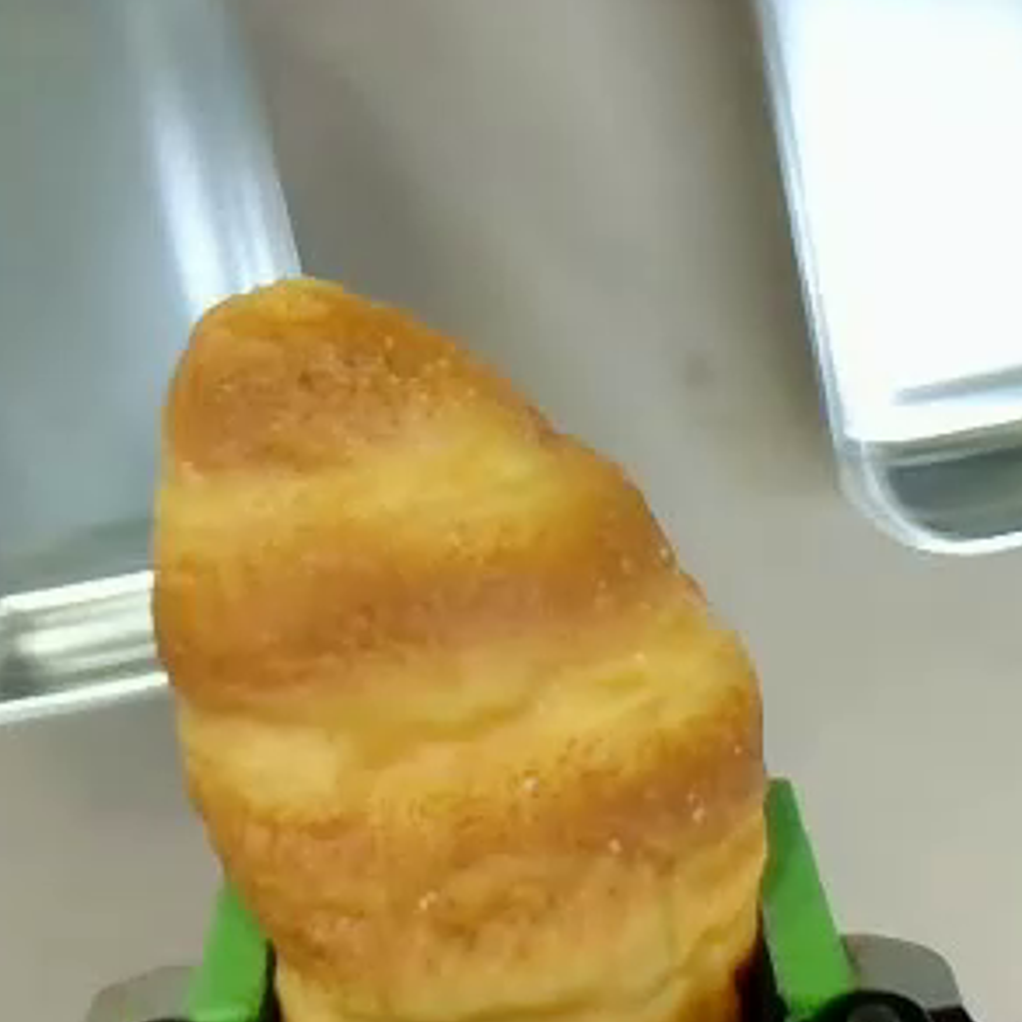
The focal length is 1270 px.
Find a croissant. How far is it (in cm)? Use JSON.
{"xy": [453, 768], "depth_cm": 11.2}
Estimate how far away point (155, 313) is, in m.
0.310
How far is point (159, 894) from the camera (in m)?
0.351
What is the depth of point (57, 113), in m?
0.297
